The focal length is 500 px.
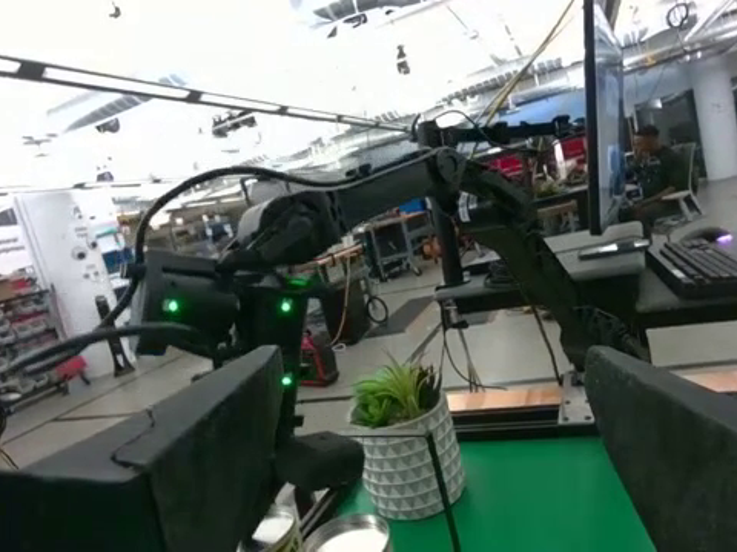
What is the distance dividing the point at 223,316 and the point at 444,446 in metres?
0.366

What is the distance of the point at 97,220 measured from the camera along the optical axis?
225.92 inches

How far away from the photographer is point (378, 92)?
17.586 feet

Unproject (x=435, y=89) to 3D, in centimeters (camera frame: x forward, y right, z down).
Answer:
(519.7, 70.4, -195.6)

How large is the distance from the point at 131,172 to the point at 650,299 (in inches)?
231.33

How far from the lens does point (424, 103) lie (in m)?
5.293

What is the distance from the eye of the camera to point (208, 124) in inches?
222.90

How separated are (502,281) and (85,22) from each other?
13.102 feet

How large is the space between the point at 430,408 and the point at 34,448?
168.98 inches

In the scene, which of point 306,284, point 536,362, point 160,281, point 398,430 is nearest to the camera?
point 160,281

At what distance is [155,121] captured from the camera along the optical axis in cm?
561.3

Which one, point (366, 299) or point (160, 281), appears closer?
point (160, 281)

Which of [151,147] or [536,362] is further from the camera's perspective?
[151,147]

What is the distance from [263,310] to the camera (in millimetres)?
387

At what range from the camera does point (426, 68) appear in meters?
5.125

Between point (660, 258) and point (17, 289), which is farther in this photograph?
point (17, 289)

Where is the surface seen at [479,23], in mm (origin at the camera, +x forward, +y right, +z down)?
(4821, 1092, -2473)

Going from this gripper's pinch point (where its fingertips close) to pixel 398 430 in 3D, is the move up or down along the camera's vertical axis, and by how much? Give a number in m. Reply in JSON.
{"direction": "down", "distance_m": 0.163}

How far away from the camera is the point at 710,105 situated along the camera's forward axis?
15.439 ft

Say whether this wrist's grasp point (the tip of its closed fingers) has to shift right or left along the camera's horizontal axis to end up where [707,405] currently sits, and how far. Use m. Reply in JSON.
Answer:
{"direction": "right", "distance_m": 0.037}

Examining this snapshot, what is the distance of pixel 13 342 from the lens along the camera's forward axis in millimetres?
5021

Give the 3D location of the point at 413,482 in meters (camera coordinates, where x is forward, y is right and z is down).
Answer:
(0.593, 0.055, 0.248)

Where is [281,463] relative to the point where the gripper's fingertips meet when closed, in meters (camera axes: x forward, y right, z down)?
(0.245, -0.076, 0.113)

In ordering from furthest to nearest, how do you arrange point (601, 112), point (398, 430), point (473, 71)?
1. point (473, 71)
2. point (601, 112)
3. point (398, 430)

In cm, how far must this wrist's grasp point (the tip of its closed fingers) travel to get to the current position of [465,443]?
70.4

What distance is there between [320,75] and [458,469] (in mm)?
5327

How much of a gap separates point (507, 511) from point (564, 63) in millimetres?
4928
